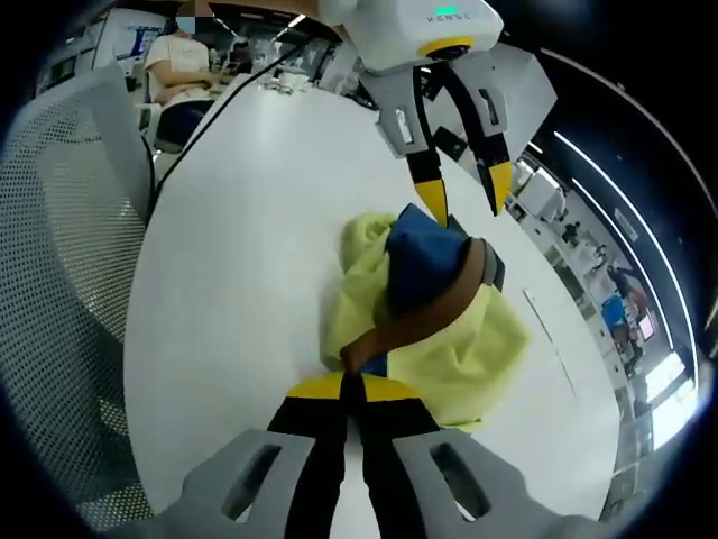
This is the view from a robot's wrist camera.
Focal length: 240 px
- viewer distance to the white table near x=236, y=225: 7.8 in
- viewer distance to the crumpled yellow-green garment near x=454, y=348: 5.7 in
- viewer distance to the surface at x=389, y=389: 3.6 in
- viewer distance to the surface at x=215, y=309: 5.6 in
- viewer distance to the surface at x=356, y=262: 7.8 in
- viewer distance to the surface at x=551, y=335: 13.5 in
